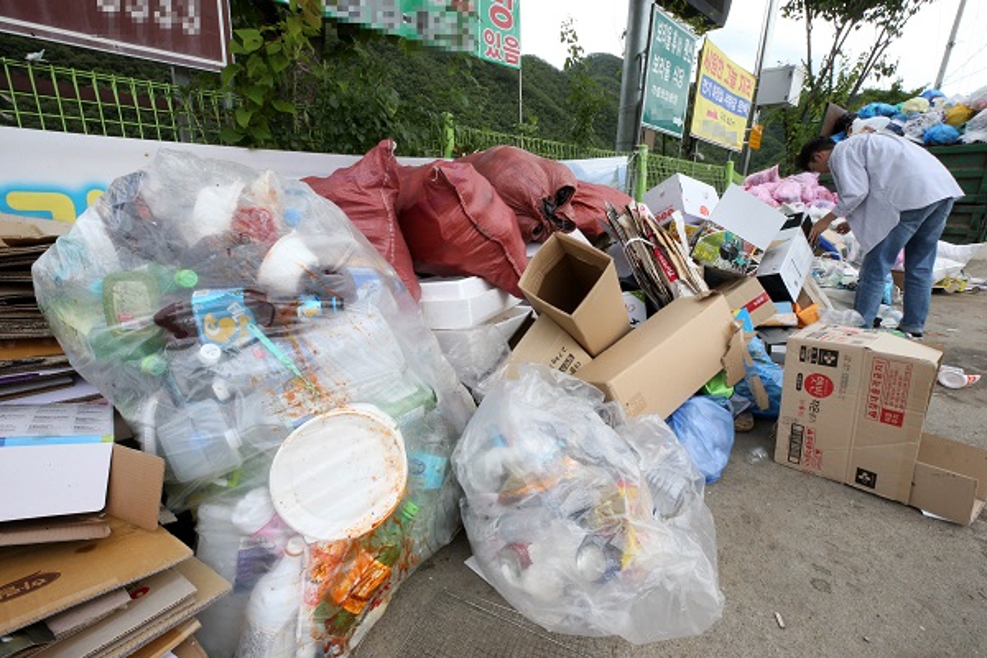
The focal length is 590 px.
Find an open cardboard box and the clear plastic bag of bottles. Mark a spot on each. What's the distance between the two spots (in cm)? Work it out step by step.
Open cardboard box: pixel (670, 356), depth ≈ 176.2 cm
Clear plastic bag of bottles: pixel (588, 514), depth ≈ 127.0 cm
Difference in the image plane ≈ 45.5 cm
Depth difference = 176.2 - 127.0 = 49.2 cm
Total distance = √(difference in the image plane² + depth difference²) = √(45.5² + 49.2²) = 67.0 cm
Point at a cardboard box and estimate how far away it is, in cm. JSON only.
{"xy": [856, 407], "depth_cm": 170.0}
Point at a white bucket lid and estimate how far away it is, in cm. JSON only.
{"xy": [339, 474], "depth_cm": 119.1}
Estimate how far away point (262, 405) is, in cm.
119.7
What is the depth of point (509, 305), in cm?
202.5
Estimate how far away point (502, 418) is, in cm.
141.8
